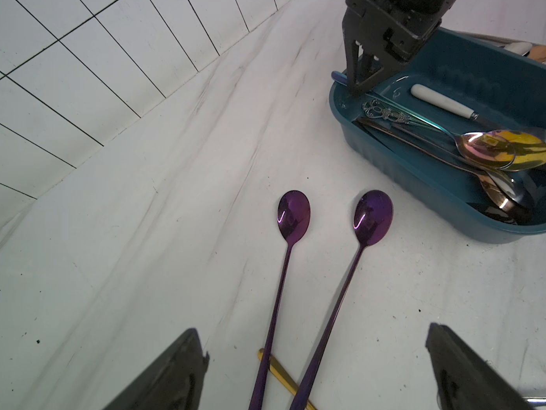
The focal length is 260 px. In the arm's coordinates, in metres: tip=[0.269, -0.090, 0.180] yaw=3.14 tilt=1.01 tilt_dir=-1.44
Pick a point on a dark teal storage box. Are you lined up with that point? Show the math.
Dark teal storage box: pixel (521, 93)
Going straight down, the gripper lands at: (347, 345)
Offset right in the picture ~ 0.191 m
Offset up in the picture ~ 0.199 m
Picture right, in the arm's axes = (cos(yaw), sin(yaw)) = (cos(3.14), sin(3.14)) = (-1.000, 0.002)
Picture up, in the arm's axes = (-sin(yaw), cos(yaw)) = (-0.002, -1.000)
Move = offset right * picture right + offset up * picture up = 0.191 * (-1.000, 0.002) + 0.199 * (-0.002, -1.000) = (-0.191, -0.199) m
Target = tip + move = (0.269, -0.090) + (-0.191, -0.199) = (0.078, -0.289) m
Distance to move = sqrt((-0.191)**2 + (-0.199)**2) = 0.276 m
Lined up (within 0.02 m)? 0.276 >= 0.02, so no
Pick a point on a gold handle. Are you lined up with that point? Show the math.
Gold handle: pixel (279, 371)
Going straight down, the gripper lands at: (347, 345)
Offset right in the picture ~ -0.063 m
Offset up in the picture ~ -0.019 m
Picture right, in the arm's axes = (cos(yaw), sin(yaw)) = (cos(3.14), sin(3.14)) = (-1.000, 0.002)
Picture up, in the arm's axes = (-sin(yaw), cos(yaw)) = (-0.002, -1.000)
Move = offset right * picture right + offset up * picture up = -0.063 * (-1.000, 0.002) + (-0.019) * (-0.002, -1.000) = (0.063, 0.019) m
Target = tip + move = (0.269, -0.090) + (0.063, 0.019) = (0.332, -0.071) m
Distance to move = sqrt(0.063**2 + 0.019**2) = 0.066 m
Lined up (within 0.02 m)? 0.066 >= 0.02, so no
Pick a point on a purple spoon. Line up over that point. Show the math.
Purple spoon: pixel (372, 217)
Going straight down, the gripper lands at: (347, 345)
Offset right in the picture ~ 0.036 m
Offset up in the picture ~ 0.103 m
Picture right, in the arm's axes = (cos(yaw), sin(yaw)) = (cos(3.14), sin(3.14)) = (-1.000, 0.002)
Picture up, in the arm's axes = (-sin(yaw), cos(yaw)) = (-0.002, -1.000)
Move = offset right * picture right + offset up * picture up = 0.036 * (-1.000, 0.002) + 0.103 * (-0.002, -1.000) = (-0.036, -0.103) m
Target = tip + move = (0.269, -0.090) + (-0.036, -0.103) = (0.233, -0.193) m
Distance to move = sqrt((-0.036)**2 + (-0.103)**2) = 0.109 m
Lined up already (within 0.02 m)? 0.109 >= 0.02, so no
